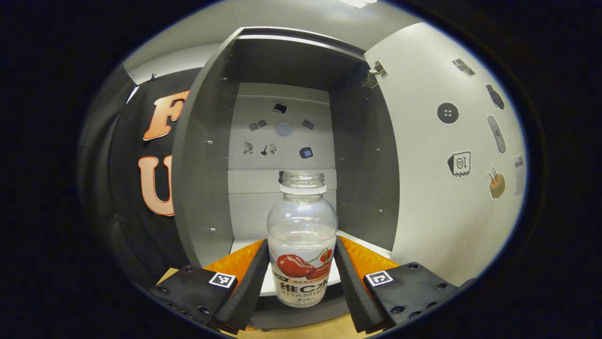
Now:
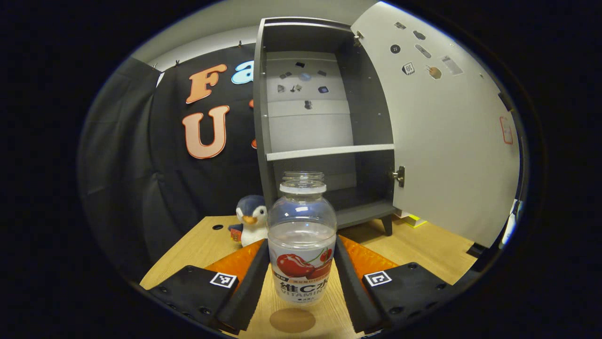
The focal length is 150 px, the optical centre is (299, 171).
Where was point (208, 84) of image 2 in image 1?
[169, 116]
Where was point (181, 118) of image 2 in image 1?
[137, 158]
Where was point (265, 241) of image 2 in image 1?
on the gripper
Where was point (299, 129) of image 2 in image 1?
[268, 212]
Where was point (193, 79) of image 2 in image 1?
[157, 105]
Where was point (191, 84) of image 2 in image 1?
[154, 112]
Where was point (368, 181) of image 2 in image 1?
hidden
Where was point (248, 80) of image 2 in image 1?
hidden
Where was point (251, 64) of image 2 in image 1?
hidden
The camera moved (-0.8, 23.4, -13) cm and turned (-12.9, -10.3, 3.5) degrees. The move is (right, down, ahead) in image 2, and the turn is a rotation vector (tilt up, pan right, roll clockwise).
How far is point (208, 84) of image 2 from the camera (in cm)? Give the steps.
In image 1: (169, 116)
Lens distortion: too large to triangulate
Estimated depth ~ 65.9 cm
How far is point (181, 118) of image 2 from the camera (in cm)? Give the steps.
In image 1: (137, 158)
Lens distortion: too large to triangulate
Estimated depth ~ 65.8 cm
